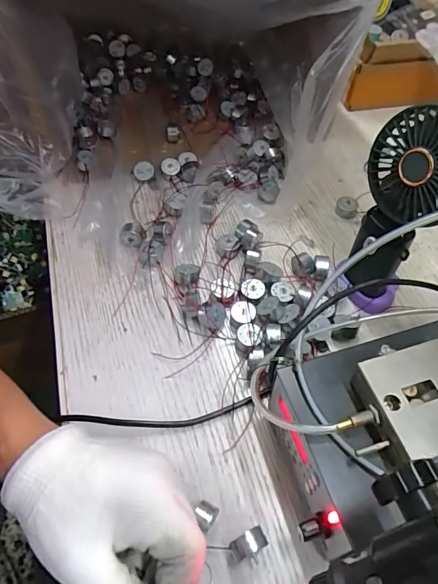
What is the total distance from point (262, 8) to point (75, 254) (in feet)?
0.956

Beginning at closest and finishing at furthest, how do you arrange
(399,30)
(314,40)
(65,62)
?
(65,62)
(314,40)
(399,30)

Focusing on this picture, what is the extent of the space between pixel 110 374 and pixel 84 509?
14.4 cm

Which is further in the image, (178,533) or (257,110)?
(257,110)

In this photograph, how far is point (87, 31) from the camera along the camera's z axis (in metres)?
0.535

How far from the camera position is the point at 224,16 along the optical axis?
1.295ft

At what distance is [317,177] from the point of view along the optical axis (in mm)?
501

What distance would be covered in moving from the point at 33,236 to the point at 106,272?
0.203m

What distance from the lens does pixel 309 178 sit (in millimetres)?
497

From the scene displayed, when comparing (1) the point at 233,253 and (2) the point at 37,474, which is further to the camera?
(1) the point at 233,253

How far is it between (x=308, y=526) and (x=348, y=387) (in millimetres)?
88

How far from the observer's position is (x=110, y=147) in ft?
1.679

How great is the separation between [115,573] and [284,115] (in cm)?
49.5

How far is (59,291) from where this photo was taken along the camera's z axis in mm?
412

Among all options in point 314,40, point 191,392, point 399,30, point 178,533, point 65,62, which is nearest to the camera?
point 178,533

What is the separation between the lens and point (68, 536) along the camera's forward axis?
0.746 ft

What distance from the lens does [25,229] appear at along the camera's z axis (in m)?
0.568

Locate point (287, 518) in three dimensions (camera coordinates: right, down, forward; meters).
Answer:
(0.048, 0.156, 0.308)

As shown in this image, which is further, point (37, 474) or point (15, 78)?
point (15, 78)

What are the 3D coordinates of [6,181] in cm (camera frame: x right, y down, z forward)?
(-22.1, -11.7, 44.8)

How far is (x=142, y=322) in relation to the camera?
0.397 meters

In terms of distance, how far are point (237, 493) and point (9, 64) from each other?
1.295 ft

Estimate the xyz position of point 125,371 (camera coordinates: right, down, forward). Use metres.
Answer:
(-0.078, 0.066, 0.371)
